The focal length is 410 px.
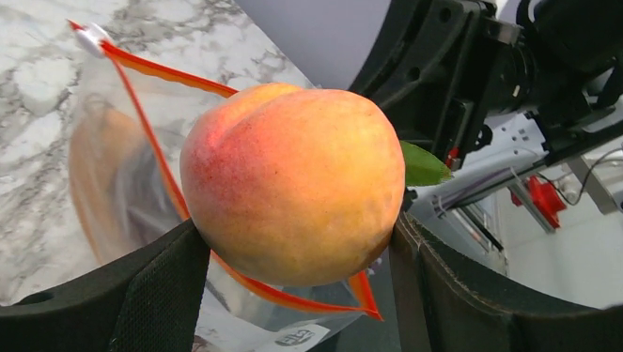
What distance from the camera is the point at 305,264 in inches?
4.58

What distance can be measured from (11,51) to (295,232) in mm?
445

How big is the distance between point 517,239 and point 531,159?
2587 mm

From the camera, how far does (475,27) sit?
0.205m

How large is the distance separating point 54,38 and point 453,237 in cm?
79.5

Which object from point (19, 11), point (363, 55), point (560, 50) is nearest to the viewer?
point (560, 50)

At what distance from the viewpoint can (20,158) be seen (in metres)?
0.373

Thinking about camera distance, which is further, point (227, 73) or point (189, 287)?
point (227, 73)

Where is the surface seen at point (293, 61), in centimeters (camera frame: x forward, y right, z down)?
(80.4, -3.5, -22.7)

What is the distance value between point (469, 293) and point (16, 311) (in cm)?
7.5

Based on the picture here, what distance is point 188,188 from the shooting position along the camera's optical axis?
0.118 m

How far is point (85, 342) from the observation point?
0.066 metres

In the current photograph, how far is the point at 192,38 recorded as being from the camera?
0.598m

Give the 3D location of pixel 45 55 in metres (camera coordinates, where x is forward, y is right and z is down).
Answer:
(0.433, -0.283, -0.128)

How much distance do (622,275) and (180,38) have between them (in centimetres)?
260.4

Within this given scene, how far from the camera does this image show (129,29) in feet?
1.729

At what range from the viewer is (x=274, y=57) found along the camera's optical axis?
72.7 centimetres

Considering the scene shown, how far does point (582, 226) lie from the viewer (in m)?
2.544

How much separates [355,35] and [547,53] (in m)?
0.522

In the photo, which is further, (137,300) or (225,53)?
(225,53)

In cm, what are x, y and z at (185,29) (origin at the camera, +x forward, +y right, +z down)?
(60.0, -18.6, -21.7)

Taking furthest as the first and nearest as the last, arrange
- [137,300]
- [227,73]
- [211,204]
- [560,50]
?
[227,73] → [560,50] → [211,204] → [137,300]
